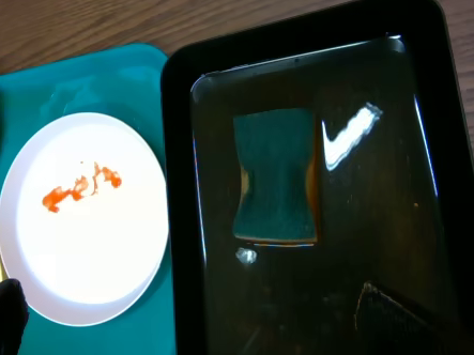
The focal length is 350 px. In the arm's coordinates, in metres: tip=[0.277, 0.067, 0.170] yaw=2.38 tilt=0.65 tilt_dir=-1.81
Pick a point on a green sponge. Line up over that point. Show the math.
Green sponge: pixel (276, 178)
Spot straight below the gripper: (274, 247)
Gap right in the picture ≈ 0.004 m
Gap up in the picture ≈ 0.049 m
Picture right, in the arm's axes = (cos(yaw), sin(yaw)) = (cos(2.38), sin(2.38)) = (-0.724, 0.690)
Picture up, in the arm's axes = (-sin(yaw), cos(yaw)) = (-0.690, -0.724)
Move = gap right * picture right + gap up * picture up = 0.004 * (-0.724, 0.690) + 0.049 * (-0.690, -0.724) = (-0.037, -0.033) m
Target = tip + move = (0.277, 0.067) + (-0.037, -0.033) = (0.240, 0.034) m
Length of the move = sqrt((-0.037)^2 + (-0.033)^2) = 0.050 m
Lined up already (within 0.02 m)? 0.050 >= 0.02, so no
